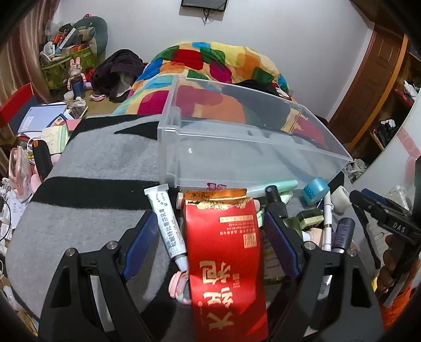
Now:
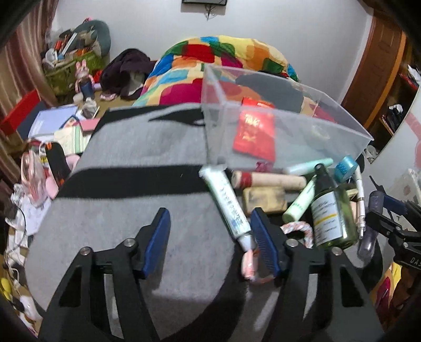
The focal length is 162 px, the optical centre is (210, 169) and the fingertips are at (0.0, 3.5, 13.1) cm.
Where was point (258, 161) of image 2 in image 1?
[209, 182]
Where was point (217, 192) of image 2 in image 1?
[157, 212]
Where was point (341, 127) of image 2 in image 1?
[310, 149]
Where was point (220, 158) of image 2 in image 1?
[168, 177]
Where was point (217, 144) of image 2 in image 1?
[163, 163]
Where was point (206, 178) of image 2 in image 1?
[150, 197]
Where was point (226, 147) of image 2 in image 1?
[174, 166]
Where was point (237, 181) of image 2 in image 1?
[178, 203]
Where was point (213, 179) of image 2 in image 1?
[154, 199]
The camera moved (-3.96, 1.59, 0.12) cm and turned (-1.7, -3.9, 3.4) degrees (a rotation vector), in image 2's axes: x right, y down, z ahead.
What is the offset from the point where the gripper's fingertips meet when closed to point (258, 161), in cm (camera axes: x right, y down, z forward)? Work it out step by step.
Same point in image 1: (209, 182)
Lens distortion: small
Without the rotation = (209, 182) rotated by (1.7, 3.9, -3.4) degrees = (221, 177)
Shift in x = 221 − 258 = -37 px
Pixels from centre = 221 − 210 = 11 px
Depth = (focal length × move right − pixels from centre × move ahead) ÷ shift = (162 × (-3.96) − 11 × 0.12) ÷ (-37) = (-641.52 − 1.32) ÷ (-37) = -642.84 ÷ (-37) = 17.4 cm
Right of the camera ≈ 5.3 cm
Down from the camera ≈ -0.9 cm
Offset = (right, down, depth) − fingertips = (5.3, -0.9, 17.4) − (0.0, 3.5, 13.1) = (5.3, -4.4, 4.3) cm
Between the fingers? no
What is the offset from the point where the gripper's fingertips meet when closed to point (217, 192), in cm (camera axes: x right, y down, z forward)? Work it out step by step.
Same point in image 1: (157, 212)
Lens distortion: too large to triangulate
Estimated depth ≈ 13.7 cm
Right of the camera = (x − centre x) × depth ÷ focal length = (217 − 210) × 13.7 ÷ 162 = 0.6 cm
Down from the camera = (y − centre y) × depth ÷ focal length = (192 − 169) × 13.7 ÷ 162 = 1.9 cm
Offset = (right, down, depth) − fingertips = (0.6, 1.9, 13.7) − (0.0, 3.5, 13.1) = (0.6, -1.6, 0.6) cm
Between the fingers? maybe
